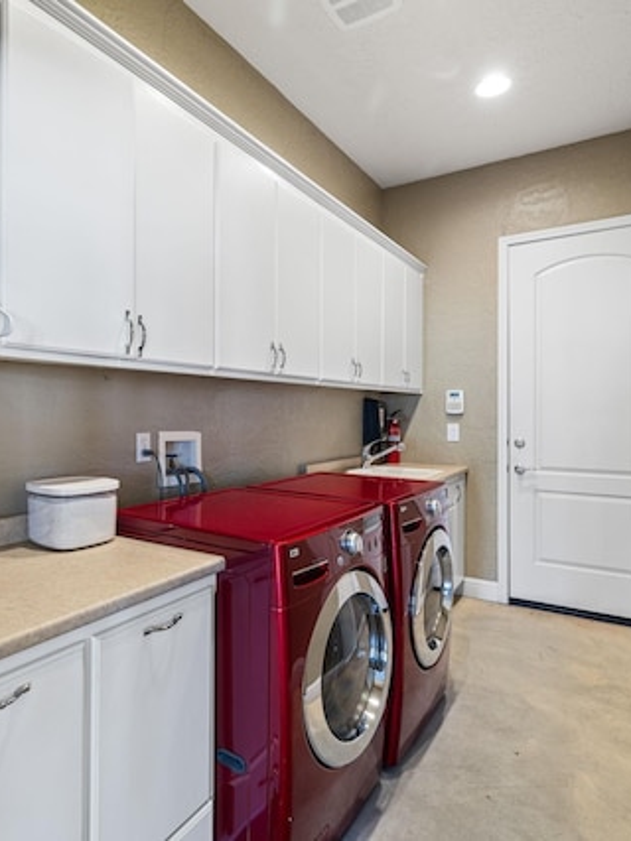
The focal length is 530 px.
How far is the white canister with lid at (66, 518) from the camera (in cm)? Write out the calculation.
Endpoints: (26, 513), (117, 513)
True size ≈ 25.4 cm
Apparent size = 117 − 26 = 91 px
Distance = focal length × true size ÷ apparent size = 530 × 25.4 ÷ 91 = 147.9 cm
